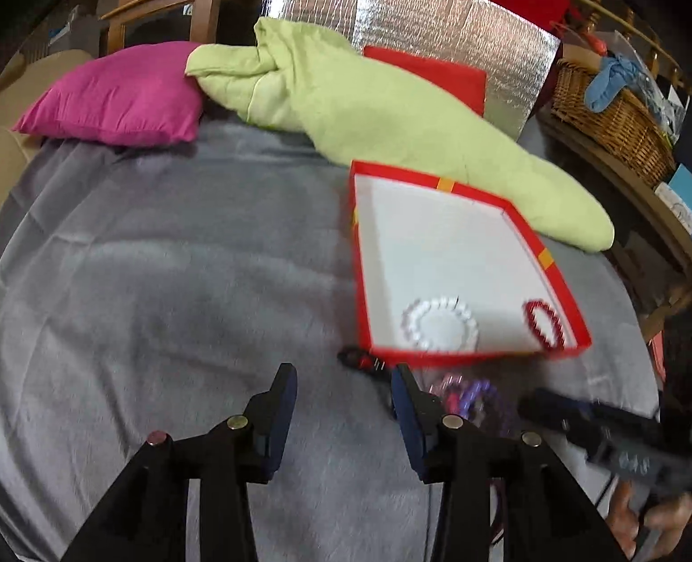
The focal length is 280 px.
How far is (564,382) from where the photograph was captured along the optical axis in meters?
0.205

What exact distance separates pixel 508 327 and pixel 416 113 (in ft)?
0.994

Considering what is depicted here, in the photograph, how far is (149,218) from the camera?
251 millimetres

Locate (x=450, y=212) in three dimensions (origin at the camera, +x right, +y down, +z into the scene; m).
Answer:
(0.140, -0.095, 0.346)

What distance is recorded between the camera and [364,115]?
1.069 feet

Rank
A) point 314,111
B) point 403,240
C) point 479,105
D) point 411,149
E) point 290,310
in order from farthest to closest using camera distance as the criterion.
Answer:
point 479,105 → point 411,149 → point 314,111 → point 403,240 → point 290,310

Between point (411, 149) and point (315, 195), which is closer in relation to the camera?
point (315, 195)

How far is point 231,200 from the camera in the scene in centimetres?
29.1

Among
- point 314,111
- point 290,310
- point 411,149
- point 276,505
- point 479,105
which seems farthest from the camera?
point 479,105

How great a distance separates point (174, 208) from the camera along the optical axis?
26.8 centimetres

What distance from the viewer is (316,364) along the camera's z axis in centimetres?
18.3

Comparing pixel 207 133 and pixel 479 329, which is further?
pixel 207 133

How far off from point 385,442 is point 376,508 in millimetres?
46

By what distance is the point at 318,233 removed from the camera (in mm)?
275

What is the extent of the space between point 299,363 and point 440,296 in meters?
0.140

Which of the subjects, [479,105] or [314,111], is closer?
[314,111]

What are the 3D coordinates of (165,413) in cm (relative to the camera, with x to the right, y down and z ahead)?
(-11.7, 8.3, 13.4)

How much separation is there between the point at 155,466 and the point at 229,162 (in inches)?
16.18

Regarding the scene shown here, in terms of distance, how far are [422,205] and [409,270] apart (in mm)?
128

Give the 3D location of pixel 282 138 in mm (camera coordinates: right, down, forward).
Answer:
(-98, -228, 387)

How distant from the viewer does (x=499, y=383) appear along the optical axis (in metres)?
0.194

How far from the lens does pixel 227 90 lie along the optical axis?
0.308 meters

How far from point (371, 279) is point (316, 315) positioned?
0.061 metres
